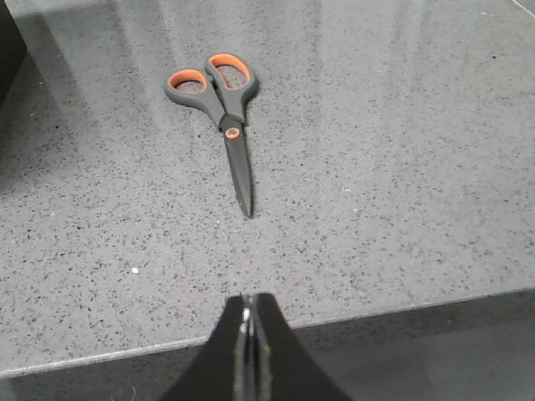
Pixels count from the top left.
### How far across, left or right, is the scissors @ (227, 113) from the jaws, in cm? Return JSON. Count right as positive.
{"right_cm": -1.5}

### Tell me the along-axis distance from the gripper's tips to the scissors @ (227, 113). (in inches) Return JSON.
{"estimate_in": 10.2}

